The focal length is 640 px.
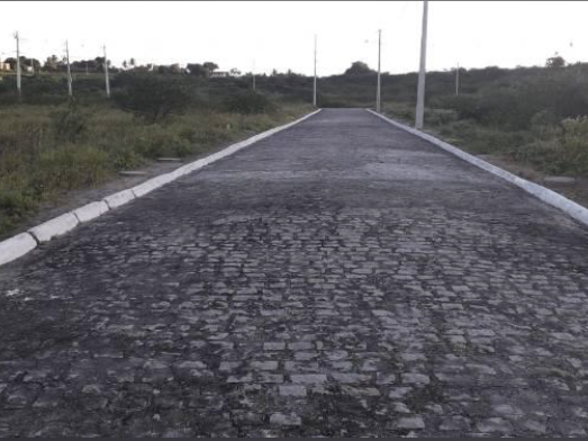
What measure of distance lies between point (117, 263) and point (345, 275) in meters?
2.17

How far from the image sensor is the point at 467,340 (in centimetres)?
409

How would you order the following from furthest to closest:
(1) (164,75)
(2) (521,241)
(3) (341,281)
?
1. (1) (164,75)
2. (2) (521,241)
3. (3) (341,281)

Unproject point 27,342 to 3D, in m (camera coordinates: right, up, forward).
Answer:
(-1.69, -0.77, 4.02)

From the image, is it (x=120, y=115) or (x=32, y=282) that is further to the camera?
(x=120, y=115)

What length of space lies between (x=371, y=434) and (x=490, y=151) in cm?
1558

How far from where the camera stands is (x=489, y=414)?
312 cm

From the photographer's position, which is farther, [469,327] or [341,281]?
[341,281]

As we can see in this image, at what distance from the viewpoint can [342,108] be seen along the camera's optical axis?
261 ft

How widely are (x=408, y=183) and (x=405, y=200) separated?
1982 mm

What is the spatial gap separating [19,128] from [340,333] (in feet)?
56.4

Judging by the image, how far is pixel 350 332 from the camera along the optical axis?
420 centimetres

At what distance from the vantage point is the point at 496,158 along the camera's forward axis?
16.1 metres

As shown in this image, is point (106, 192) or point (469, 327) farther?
point (106, 192)

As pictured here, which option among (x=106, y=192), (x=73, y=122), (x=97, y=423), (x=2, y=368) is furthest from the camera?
(x=73, y=122)

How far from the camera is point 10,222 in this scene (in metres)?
7.34

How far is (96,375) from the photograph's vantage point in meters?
3.52

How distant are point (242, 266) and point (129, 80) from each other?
2273 cm

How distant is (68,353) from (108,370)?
1.33 ft

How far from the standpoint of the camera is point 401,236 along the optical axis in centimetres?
722

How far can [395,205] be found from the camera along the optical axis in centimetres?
935

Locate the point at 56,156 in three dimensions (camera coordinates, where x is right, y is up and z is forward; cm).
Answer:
(-446, 119, 1195)

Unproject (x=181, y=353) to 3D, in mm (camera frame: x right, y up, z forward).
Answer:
(-677, -802, 3826)
